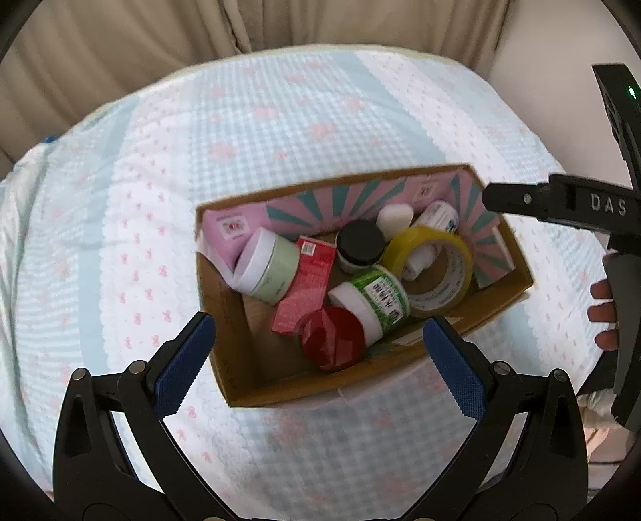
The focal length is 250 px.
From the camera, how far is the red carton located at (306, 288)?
Approximately 23.4 cm
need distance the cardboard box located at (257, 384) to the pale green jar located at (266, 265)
Approximately 11.3 cm
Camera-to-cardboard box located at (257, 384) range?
Approximately 19.7 cm
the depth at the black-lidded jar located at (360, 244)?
Approximately 25.6 cm
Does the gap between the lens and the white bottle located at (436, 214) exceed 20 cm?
Yes
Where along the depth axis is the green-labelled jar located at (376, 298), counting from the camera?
Approximately 21.1 cm
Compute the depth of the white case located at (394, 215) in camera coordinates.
Approximately 27.1 cm
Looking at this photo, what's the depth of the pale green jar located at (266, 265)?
Approximately 21.1 cm
